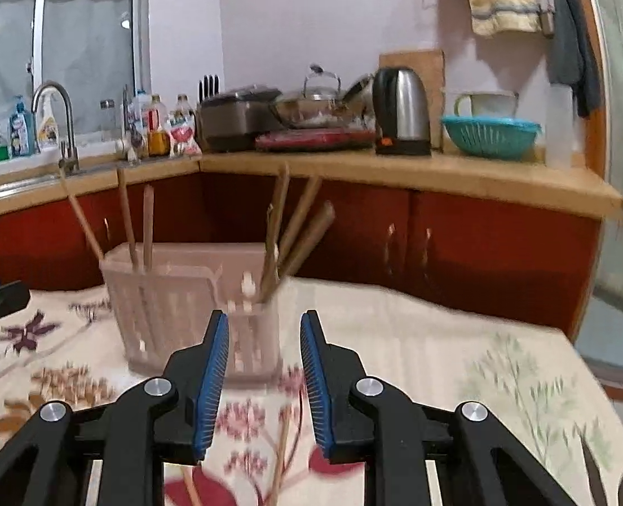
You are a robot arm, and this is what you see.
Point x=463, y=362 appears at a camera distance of 38.4 centimetres.
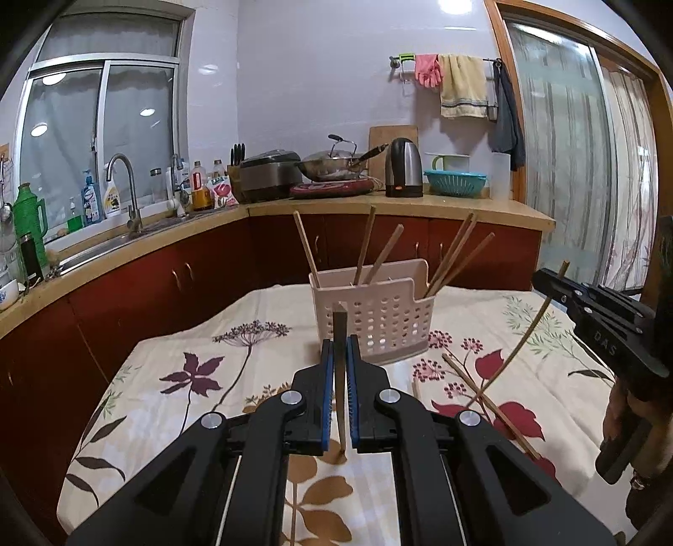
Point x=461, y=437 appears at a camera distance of 5.9 centimetres.
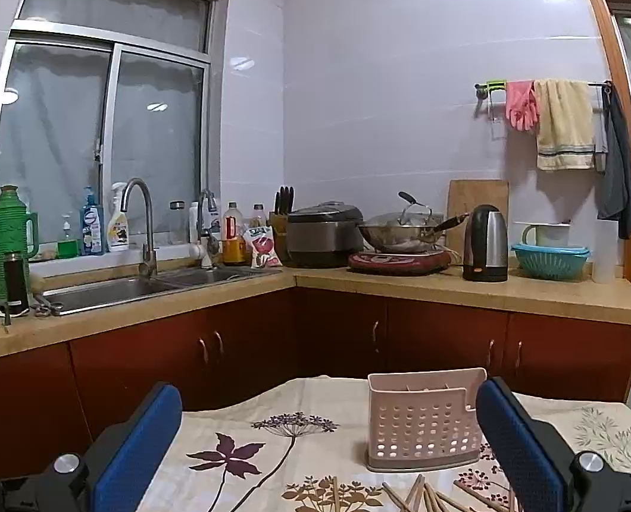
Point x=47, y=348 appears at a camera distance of 62.0 centimetres.
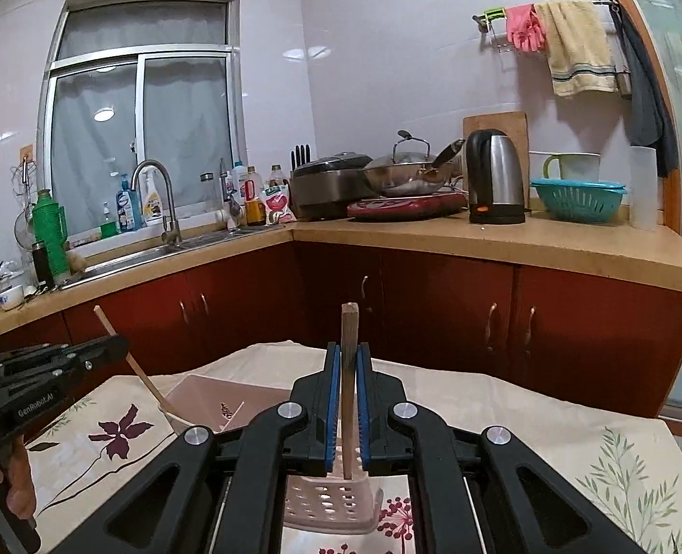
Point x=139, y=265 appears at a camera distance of 68.7 centimetres.
